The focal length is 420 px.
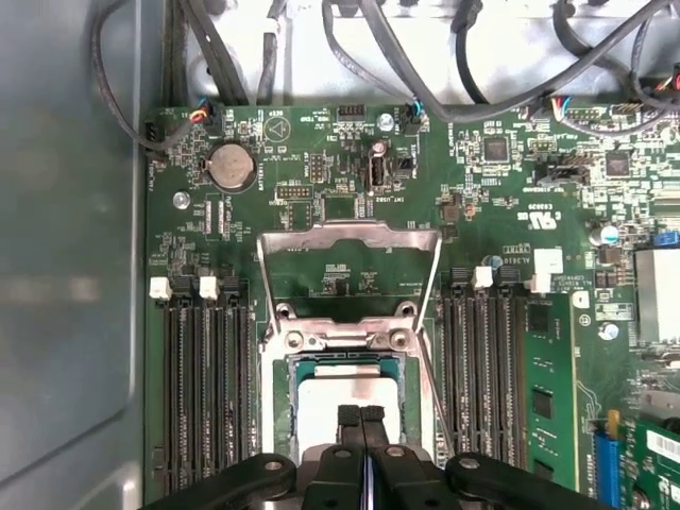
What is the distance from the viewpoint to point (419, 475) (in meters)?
0.099

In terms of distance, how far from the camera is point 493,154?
7.74 inches

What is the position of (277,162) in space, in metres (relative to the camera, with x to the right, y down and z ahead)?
(-0.028, -0.045, 0.195)

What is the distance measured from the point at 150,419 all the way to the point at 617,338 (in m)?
0.215

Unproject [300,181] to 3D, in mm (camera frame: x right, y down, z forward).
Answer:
(-17, -36, 194)

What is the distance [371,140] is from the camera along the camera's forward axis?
19.7 centimetres

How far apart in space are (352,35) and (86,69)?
125mm

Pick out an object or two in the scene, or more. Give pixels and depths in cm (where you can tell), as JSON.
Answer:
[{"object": "cpu cover", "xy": [350, 236]}, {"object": "grey case wall", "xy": [64, 265], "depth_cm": 13.7}]

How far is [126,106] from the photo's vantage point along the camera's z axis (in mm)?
181

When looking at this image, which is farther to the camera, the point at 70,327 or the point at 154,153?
the point at 154,153

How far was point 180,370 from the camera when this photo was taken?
0.613 ft

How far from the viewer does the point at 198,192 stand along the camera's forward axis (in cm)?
19.3

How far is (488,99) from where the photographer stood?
21.2 cm

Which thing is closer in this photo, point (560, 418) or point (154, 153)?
point (560, 418)

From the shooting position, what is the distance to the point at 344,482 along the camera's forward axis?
3.75 inches

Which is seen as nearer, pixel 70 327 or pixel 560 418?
pixel 70 327

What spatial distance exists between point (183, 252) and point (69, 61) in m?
0.084

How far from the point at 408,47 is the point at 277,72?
6.8 cm
